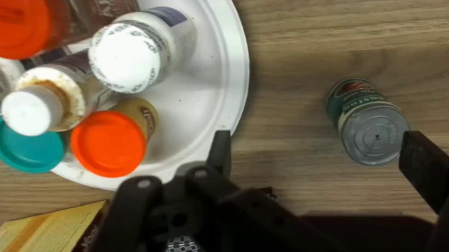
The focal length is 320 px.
Where should a robot be, left or right of the orange-capped jar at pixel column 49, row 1, to pull it away from the side edge of the picture it's nearest?
A. right
B. left
A
Was the camera aimed too far left to have the orange-capped jar centred?
A. no
B. yes
A
